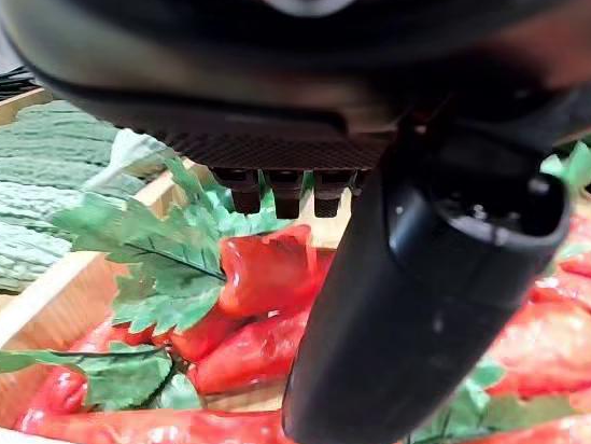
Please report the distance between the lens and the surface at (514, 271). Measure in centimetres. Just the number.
4.7

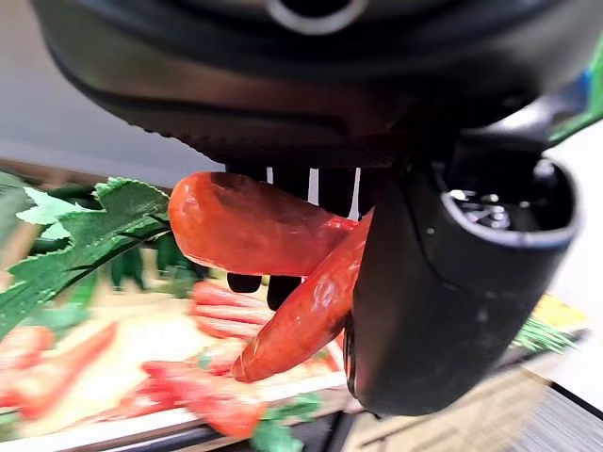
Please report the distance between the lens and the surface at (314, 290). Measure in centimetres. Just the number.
9.3

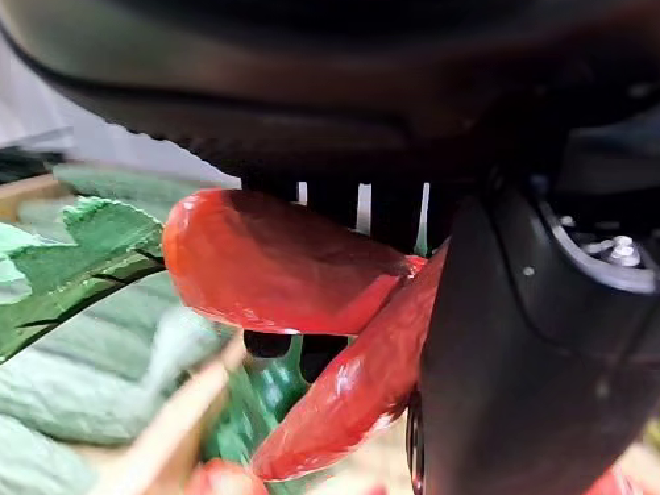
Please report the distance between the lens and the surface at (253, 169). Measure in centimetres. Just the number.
8.9

